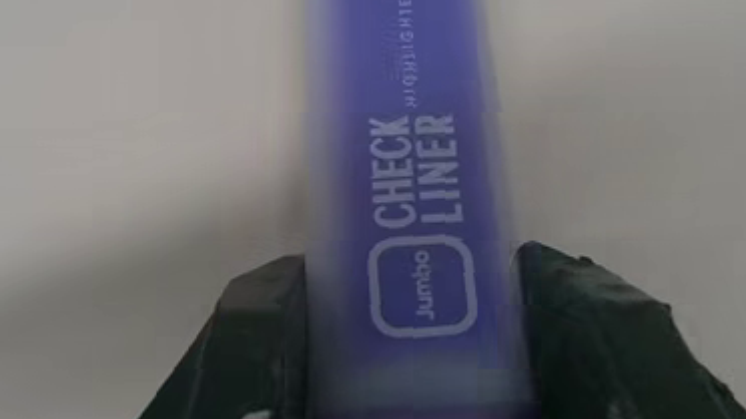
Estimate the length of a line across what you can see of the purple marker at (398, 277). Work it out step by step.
Physical size ≈ 2.2 cm
Opposite edges: (309, 279), (507, 275)
Apparent size = √((507 − 309)² + (279 − 275)²) = 198 px
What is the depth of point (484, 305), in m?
0.09
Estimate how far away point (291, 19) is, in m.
0.12
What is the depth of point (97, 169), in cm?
11.2
